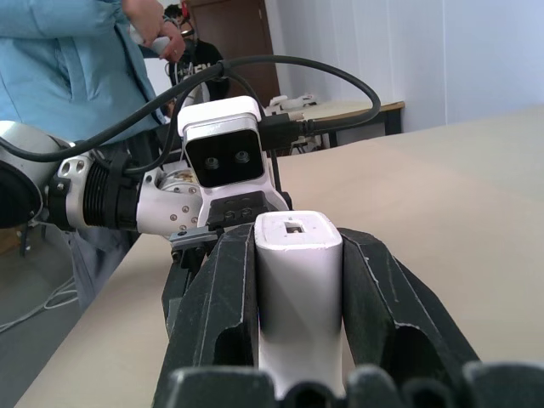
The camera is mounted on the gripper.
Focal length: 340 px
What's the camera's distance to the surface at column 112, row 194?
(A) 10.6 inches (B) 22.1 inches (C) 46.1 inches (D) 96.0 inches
(A)
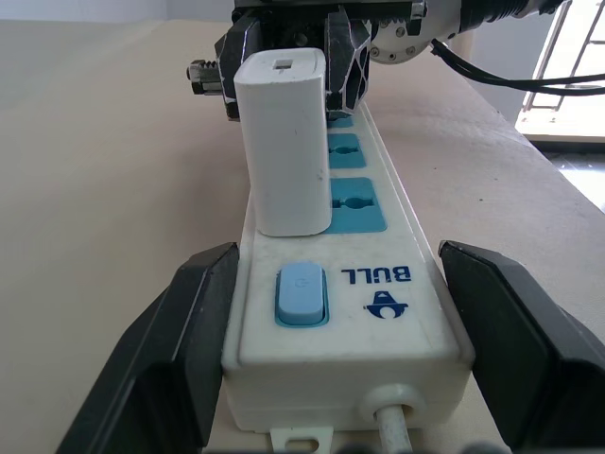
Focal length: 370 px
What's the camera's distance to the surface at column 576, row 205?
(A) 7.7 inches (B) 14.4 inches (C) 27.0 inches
(A)
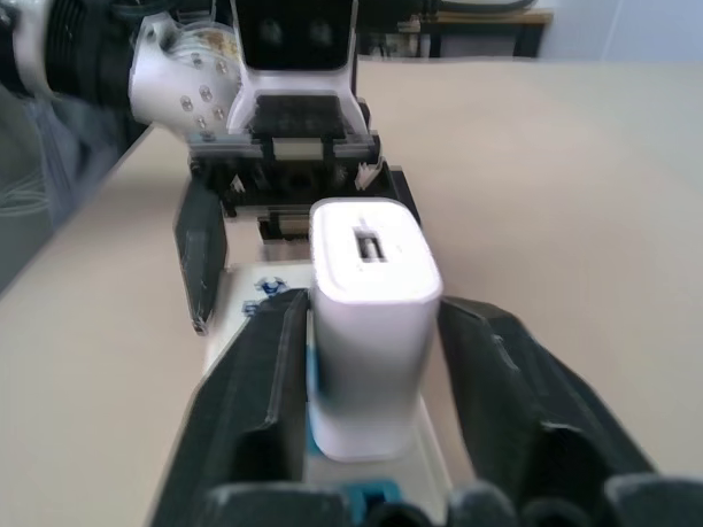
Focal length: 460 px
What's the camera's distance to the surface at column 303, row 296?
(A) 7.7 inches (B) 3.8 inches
(B)
